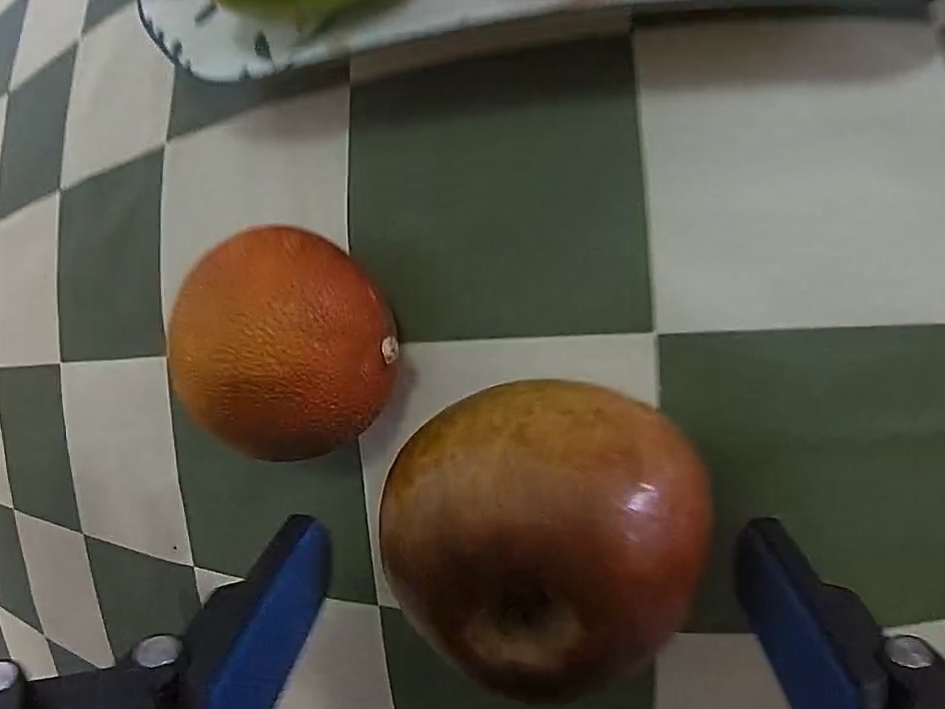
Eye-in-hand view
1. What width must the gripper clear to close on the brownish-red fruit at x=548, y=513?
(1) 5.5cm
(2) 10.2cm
1
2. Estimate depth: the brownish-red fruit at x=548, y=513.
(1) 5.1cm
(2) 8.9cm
2
